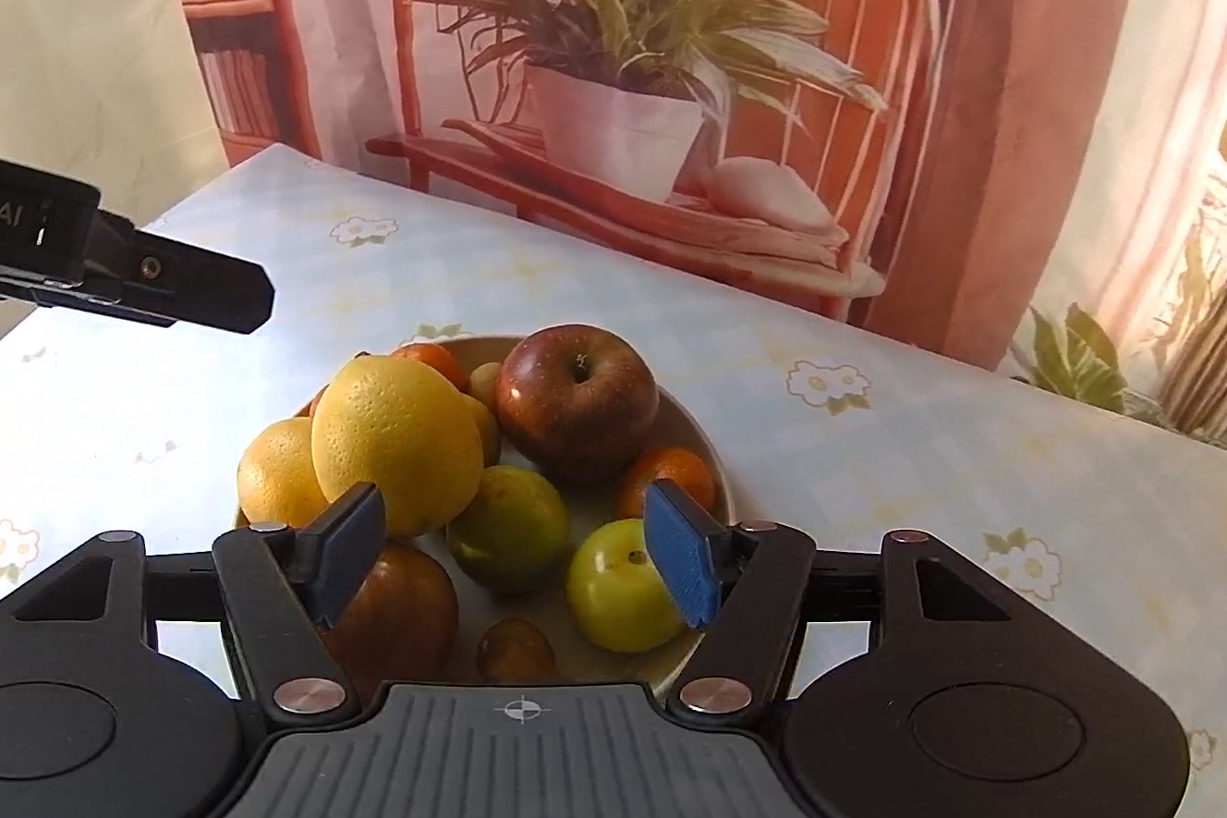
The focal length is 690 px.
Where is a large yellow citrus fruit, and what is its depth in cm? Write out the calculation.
Position in the image: (394, 426)
Edge pixels: (321, 400), (475, 488)
Size in the image = sqrt((475 - 321)^2 + (488 - 400)^2) = 177 px
Actual size: about 5.7 cm
Distance = focal length * actual size / size in the image = 690 * 5.7 / 177 = 22.2 cm
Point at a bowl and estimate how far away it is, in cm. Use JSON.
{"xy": [579, 659], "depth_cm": 22.2}
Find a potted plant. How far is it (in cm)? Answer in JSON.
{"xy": [636, 30], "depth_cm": 41.3}
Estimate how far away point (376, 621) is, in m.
0.189
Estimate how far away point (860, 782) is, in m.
0.042
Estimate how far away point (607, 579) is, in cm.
21.1
